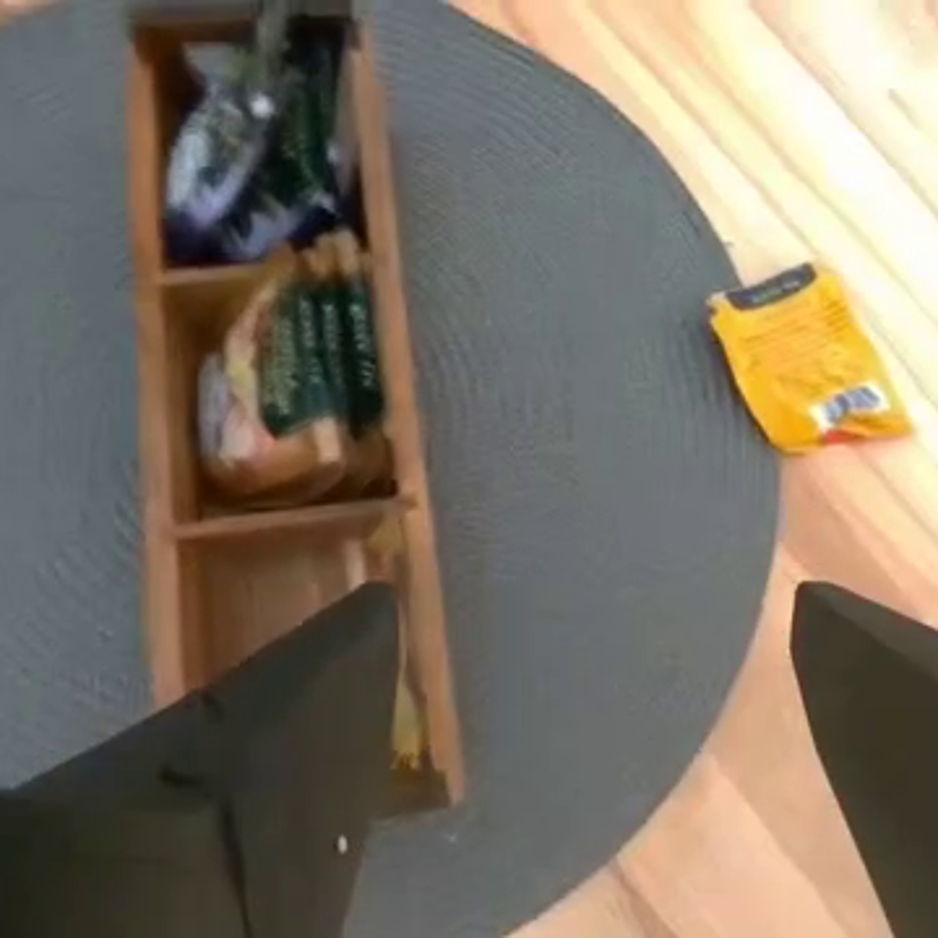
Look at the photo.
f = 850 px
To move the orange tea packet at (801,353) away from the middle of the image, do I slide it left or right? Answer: right
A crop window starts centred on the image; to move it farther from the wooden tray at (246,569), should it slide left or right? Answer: right
